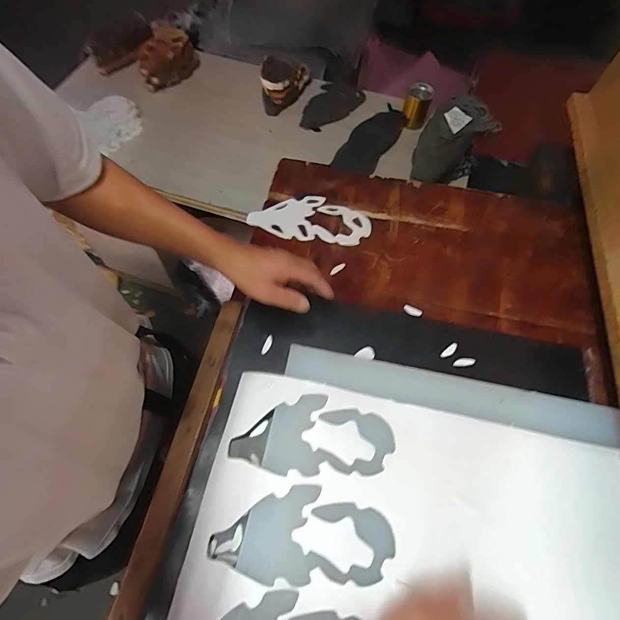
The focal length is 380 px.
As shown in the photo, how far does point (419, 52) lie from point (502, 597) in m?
2.51

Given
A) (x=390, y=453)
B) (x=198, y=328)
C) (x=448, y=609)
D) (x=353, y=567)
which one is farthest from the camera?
(x=198, y=328)

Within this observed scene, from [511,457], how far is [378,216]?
1.528ft

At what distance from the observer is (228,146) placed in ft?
3.37

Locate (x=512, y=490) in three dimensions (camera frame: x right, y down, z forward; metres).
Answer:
(0.254, 0.227, 0.475)

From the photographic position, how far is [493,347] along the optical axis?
24.07 inches

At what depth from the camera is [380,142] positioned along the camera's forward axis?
1046mm

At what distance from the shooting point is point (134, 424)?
0.47m

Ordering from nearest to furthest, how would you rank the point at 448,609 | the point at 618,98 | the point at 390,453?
1. the point at 448,609
2. the point at 390,453
3. the point at 618,98

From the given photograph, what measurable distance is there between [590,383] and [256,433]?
50.9 centimetres

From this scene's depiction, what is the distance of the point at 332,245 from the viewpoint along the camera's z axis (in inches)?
27.69

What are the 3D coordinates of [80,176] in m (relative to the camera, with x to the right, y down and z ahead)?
(-0.244, -0.142, 0.402)

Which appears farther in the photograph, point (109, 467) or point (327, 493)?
point (327, 493)

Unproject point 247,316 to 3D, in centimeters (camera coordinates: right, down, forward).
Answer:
(-10.5, 1.0, 63.5)

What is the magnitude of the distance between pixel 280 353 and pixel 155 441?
0.797 feet

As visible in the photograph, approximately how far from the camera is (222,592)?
0.43 m

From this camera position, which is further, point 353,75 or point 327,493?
point 353,75

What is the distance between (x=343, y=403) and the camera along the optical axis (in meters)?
0.54

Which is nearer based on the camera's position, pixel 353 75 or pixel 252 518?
pixel 252 518

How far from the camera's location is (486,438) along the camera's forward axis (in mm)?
506

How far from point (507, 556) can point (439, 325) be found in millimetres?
322

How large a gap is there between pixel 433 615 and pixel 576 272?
59.2cm

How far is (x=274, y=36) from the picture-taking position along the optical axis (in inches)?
64.53
